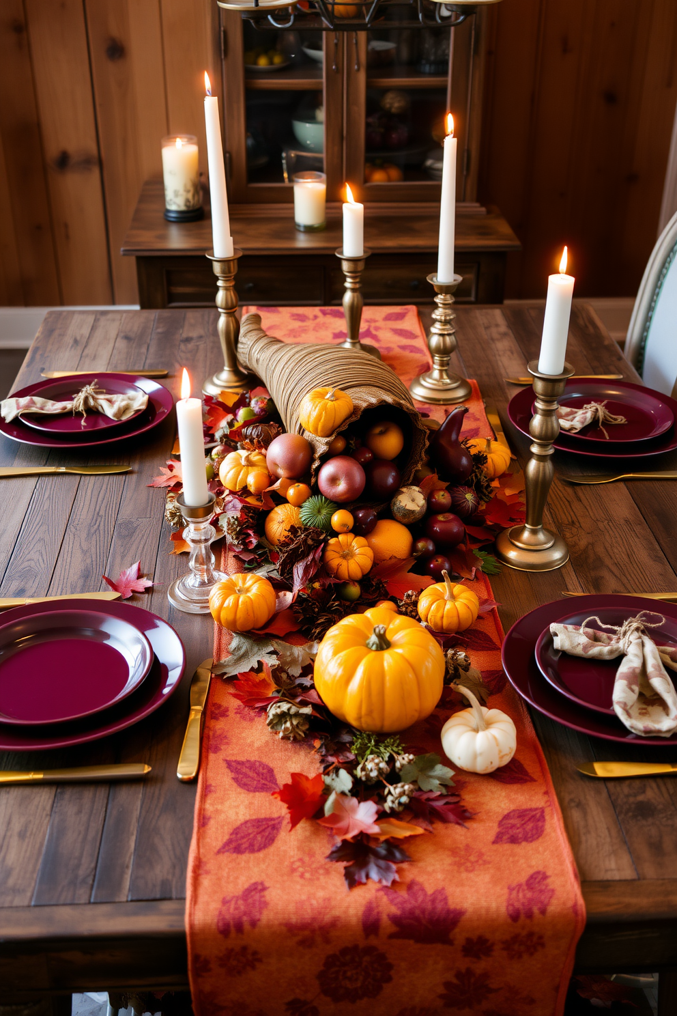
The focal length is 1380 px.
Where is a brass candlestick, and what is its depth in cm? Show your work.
Pixel: (537, 484)
Edge pixels: (529, 569), (549, 374)
Size in pixels = sqrt((549 - 529)^2 + (569 - 374)^2) = 196 px
True size: about 26.6 cm
Depth = focal length * true size / size in pixels = 1380 * 26.6 / 196 = 187.3 cm
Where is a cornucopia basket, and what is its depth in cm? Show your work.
Pixel: (337, 373)
Edge pixels: (239, 341), (426, 438)
Size in pixels = sqrt((426 - 239)^2 + (438 - 341)^2) = 211 px
True size: about 30.0 cm
Depth = focal length * true size / size in pixels = 1380 * 30.0 / 211 = 196.2 cm
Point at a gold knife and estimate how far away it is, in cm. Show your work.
Pixel: (104, 373)
Edge pixels: (41, 374), (168, 373)
Size in pixels = sqrt((168 - 41)^2 + (374 - 373)^2) = 127 px
True size: about 21.4 cm
Depth = focal length * true size / size in pixels = 1380 * 21.4 / 127 = 232.5 cm
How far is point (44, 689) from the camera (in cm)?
164.8
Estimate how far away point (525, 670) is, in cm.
166.1
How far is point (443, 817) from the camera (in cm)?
151.8
